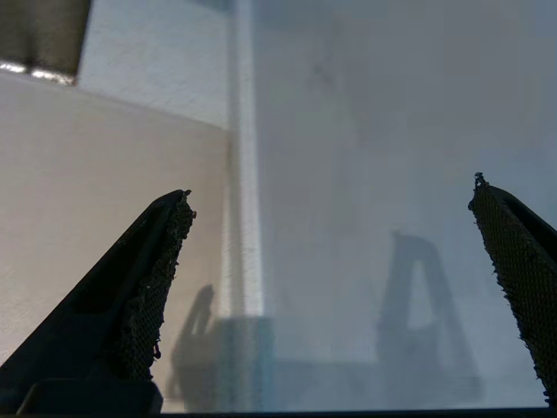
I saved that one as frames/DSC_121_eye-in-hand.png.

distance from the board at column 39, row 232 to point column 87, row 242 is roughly 3.4 cm
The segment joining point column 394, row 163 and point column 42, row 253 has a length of 27.8 cm.
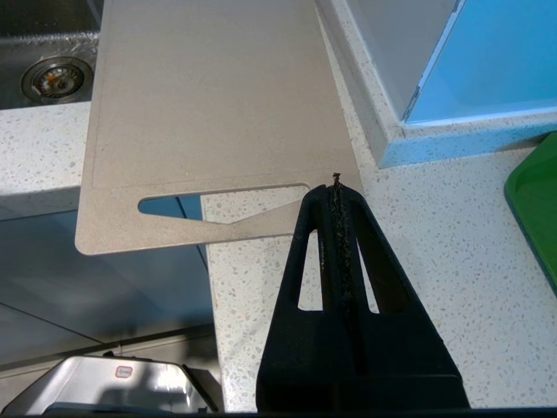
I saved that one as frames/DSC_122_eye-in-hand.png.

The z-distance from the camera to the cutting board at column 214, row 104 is 35.7 cm.
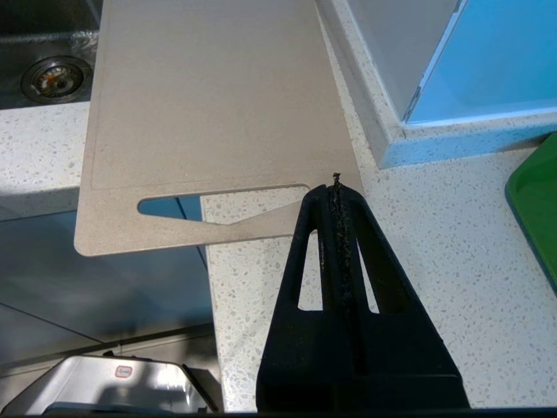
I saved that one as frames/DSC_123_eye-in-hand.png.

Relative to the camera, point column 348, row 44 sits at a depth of 36.6 cm.
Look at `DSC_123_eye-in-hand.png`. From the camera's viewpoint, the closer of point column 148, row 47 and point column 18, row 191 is point column 18, row 191.
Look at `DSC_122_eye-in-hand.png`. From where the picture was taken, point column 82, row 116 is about 35.3 cm away.
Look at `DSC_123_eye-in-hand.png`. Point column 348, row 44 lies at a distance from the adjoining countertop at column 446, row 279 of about 24.0 cm.
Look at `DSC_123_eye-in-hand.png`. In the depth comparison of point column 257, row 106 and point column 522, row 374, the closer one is point column 522, row 374.
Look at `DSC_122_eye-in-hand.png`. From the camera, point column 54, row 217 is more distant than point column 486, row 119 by 5.4 cm.
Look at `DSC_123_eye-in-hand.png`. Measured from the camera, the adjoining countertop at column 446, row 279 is 28.5 cm away.
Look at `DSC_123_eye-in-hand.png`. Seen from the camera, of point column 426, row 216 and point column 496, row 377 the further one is point column 426, row 216.
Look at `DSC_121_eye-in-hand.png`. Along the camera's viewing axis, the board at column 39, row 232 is 29.9 cm out.
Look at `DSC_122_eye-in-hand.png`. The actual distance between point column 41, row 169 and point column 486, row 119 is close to 38.5 cm.
